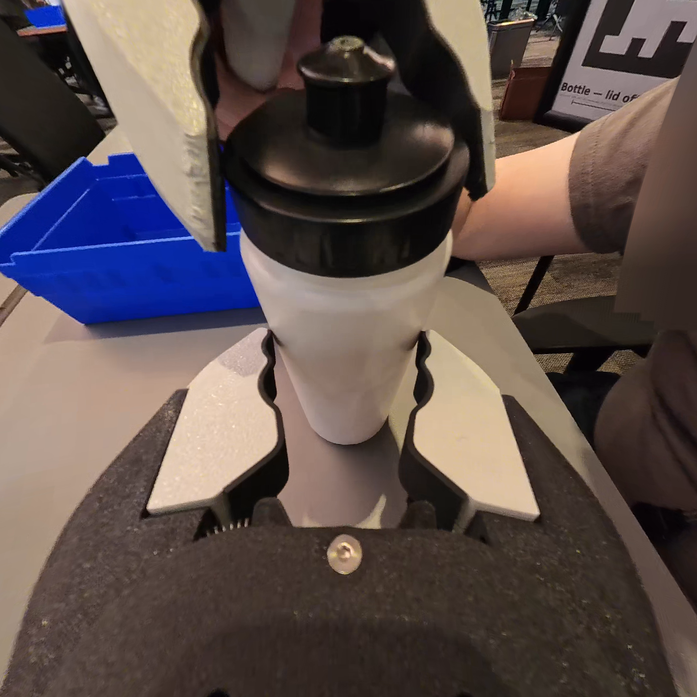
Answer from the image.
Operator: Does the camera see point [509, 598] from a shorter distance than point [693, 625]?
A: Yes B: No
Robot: A
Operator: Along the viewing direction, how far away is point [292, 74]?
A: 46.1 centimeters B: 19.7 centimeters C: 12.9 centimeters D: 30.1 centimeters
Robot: C
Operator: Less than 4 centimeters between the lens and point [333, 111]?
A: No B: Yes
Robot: A
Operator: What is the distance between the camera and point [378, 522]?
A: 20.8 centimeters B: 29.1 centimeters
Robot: A
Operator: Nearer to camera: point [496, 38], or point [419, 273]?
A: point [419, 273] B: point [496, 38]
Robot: A
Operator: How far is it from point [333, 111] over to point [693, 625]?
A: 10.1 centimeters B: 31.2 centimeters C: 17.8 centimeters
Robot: B
